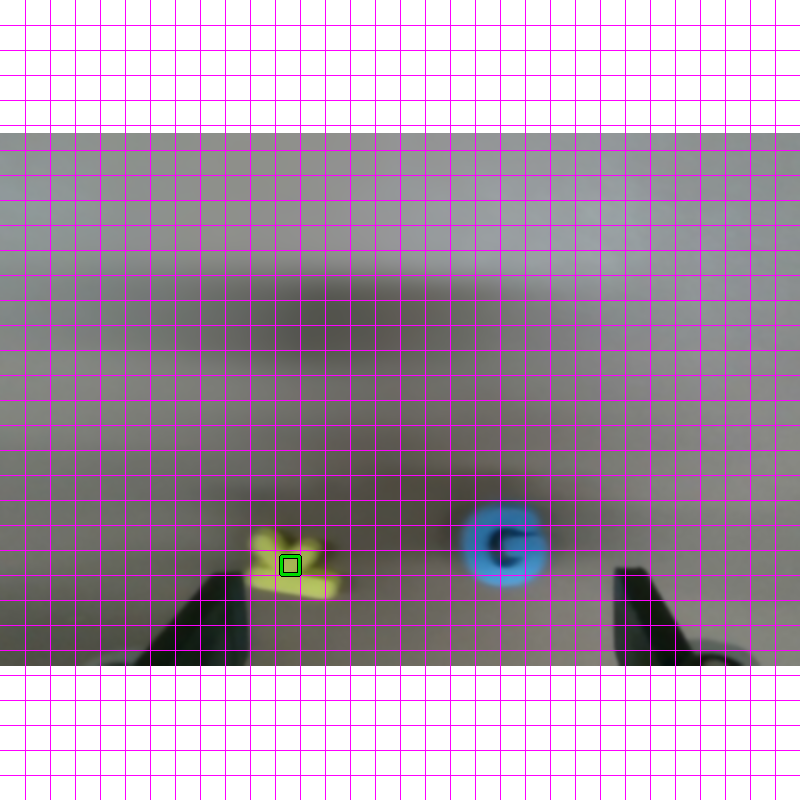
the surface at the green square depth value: 0.239 m
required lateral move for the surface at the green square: Left
